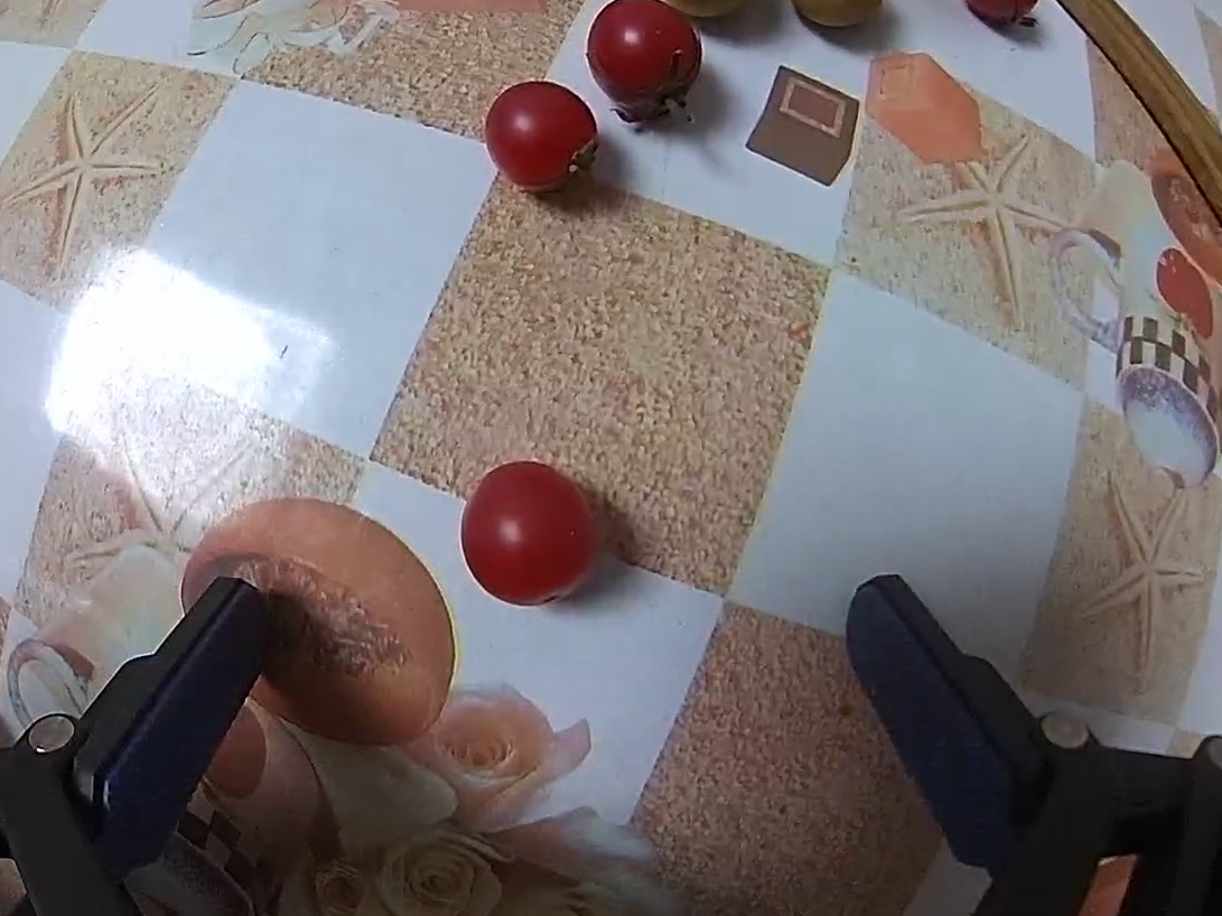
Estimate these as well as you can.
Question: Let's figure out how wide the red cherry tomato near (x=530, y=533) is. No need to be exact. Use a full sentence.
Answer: From the image, the width of the red cherry tomato near (x=530, y=533) is estimated at 2 cm.

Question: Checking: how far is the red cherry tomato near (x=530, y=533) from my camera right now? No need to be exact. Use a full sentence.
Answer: The red cherry tomato near (x=530, y=533) lies at roughly 10 cm from the camera.

